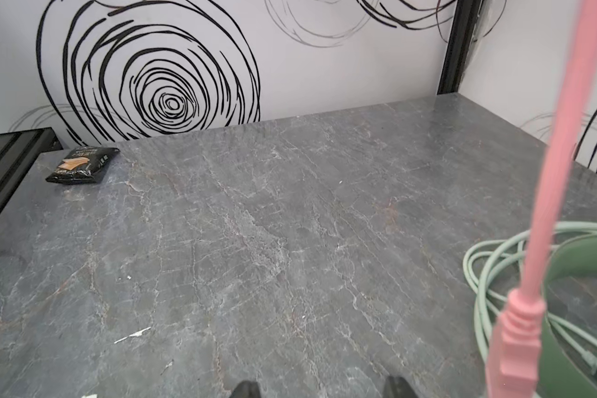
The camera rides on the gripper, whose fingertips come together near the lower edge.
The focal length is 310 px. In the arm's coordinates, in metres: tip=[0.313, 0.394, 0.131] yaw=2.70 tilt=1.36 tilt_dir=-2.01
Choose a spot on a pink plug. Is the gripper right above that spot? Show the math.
Pink plug: at (513, 362)
Spot straight below the gripper: below the picture
Error right in the picture ≈ 0.047 m
Error up in the picture ≈ -0.006 m (measured parallel to the ground, though from here the point appears above the landing spot)
Picture right, in the arm's axes = (cos(yaw), sin(yaw)) = (cos(2.70), sin(2.70)) = (-0.904, 0.427)
Picture up, in the arm's axes = (-sin(yaw), cos(yaw)) = (-0.427, -0.904)
Move = error right × picture right + error up × picture up = 0.047 × (-0.904, 0.427) + (-0.006) × (-0.427, -0.904) = (-0.040, 0.025) m
New position = tip + move = (0.313, 0.394) + (-0.040, 0.025) = (0.273, 0.419) m
Length of the move = √((-0.040)² + 0.025²) = 0.047 m
Lined up (within 0.02 m)? 0.047 ≥ 0.02, so no
